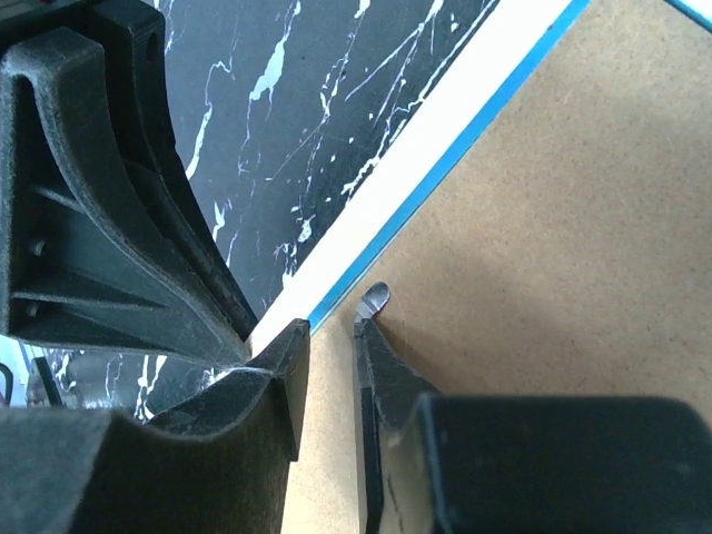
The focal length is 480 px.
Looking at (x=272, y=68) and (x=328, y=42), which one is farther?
(x=272, y=68)

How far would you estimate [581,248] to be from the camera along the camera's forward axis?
10.6cm

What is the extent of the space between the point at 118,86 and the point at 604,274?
13.2cm

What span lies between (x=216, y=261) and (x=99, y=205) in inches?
2.04

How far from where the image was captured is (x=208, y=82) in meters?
0.230

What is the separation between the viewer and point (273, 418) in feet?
0.307

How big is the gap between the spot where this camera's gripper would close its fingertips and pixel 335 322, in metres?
0.013

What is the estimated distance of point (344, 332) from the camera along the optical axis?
0.159m

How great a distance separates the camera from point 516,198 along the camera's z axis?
116 millimetres

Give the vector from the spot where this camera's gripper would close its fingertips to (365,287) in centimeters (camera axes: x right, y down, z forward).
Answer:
(1.2, -1.3, 0.3)

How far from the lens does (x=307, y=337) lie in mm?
152

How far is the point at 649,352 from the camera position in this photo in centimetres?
9.8

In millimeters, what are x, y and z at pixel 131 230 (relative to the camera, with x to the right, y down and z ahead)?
(-63, -10, 135)

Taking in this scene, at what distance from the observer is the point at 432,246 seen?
5.26 inches

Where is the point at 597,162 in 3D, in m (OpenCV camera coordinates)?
(0.052, -0.022, 0.103)

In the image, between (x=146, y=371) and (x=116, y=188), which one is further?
(x=146, y=371)

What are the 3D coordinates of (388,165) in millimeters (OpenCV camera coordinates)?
(9, -28, 136)

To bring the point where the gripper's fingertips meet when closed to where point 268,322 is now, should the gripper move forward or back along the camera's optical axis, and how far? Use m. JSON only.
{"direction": "forward", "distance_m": 0.024}

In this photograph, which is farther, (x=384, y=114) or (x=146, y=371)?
(x=146, y=371)

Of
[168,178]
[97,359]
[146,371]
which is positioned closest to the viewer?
[168,178]

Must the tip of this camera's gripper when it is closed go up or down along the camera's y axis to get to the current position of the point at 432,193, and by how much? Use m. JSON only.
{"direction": "up", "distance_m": 0.039}

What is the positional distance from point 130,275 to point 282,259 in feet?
0.204

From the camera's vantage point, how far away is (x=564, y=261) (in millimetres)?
109

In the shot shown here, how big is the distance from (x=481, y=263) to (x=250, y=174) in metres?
0.123

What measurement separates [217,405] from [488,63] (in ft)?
0.318

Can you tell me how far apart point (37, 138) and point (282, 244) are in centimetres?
9.7

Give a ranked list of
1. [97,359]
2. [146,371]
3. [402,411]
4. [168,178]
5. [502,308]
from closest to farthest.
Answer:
[402,411] → [502,308] → [168,178] → [146,371] → [97,359]
